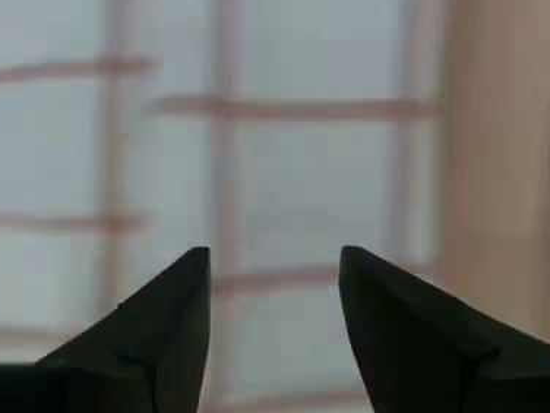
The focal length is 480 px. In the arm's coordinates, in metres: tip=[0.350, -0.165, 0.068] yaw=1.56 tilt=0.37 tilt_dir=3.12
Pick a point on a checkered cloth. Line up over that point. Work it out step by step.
Checkered cloth: at (79, 97)
Going straight down, the gripper lands at: (264, 245)
Gap right in the image ≈ -0.070 m
Gap up in the image ≈ 0.056 m
Image right, in the arm's axes = (cos(yaw), sin(yaw)) = (cos(1.56), sin(1.56)) = (0.011, 1.000)
Image up, in the arm's axes = (-sin(yaw), cos(yaw)) = (-1.000, 0.011)
Move = gap right * image right + gap up * image up = -0.070 * (0.011, 1.000) + 0.056 * (-1.000, 0.011) = (-0.057, -0.069) m
New position = tip + move = (0.350, -0.165) + (-0.057, -0.069) = (0.293, -0.234) m
Length of the move = sqrt((-0.057)^2 + (-0.069)^2) = 0.089 m
Lined up before moving (within 0.02 m)? 0.089 >= 0.02, so no
